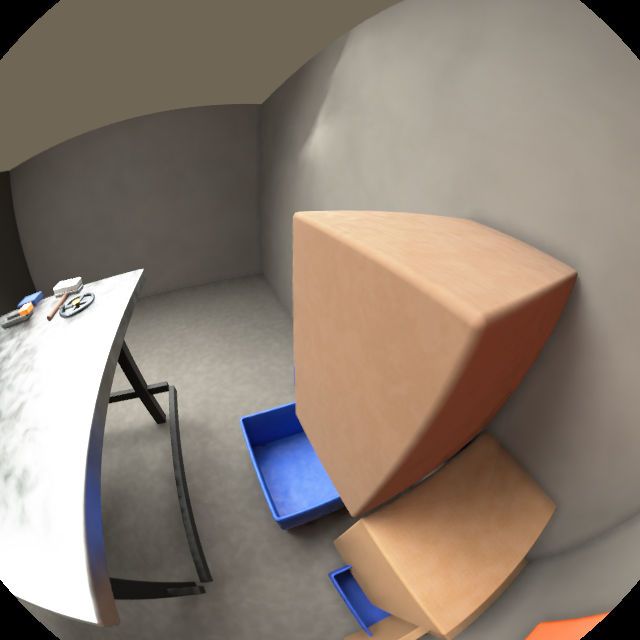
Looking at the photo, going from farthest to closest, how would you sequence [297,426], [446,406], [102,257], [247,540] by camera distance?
[102,257], [297,426], [247,540], [446,406]

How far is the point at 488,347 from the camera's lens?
13.6cm

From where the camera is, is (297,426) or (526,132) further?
(297,426)

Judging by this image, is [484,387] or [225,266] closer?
[484,387]

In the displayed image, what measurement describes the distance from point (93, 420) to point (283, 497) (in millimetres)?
889

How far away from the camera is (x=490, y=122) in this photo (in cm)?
34.0

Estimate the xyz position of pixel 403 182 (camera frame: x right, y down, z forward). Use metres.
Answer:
(0.259, -0.427, 0.660)

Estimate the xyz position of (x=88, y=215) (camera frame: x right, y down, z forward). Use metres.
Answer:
(-2.267, -1.023, 1.519)

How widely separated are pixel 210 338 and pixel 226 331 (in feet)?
0.47

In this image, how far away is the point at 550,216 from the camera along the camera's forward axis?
30.9cm

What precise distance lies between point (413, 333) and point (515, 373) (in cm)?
27.3

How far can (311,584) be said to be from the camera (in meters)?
0.56

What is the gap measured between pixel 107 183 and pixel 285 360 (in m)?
2.37

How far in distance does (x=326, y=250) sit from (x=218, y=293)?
2357 millimetres

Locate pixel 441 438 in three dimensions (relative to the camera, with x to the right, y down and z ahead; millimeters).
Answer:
(136, 132, 233)

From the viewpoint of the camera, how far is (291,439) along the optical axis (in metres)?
1.15

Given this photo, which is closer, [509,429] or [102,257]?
[509,429]

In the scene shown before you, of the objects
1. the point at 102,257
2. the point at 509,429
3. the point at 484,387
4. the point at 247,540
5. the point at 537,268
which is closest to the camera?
the point at 484,387

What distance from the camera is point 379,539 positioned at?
0.34m

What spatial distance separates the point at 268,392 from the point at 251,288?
1.37 m

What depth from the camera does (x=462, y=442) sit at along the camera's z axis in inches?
16.18

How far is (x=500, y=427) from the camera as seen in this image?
0.50 meters

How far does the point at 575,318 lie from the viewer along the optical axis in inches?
11.96
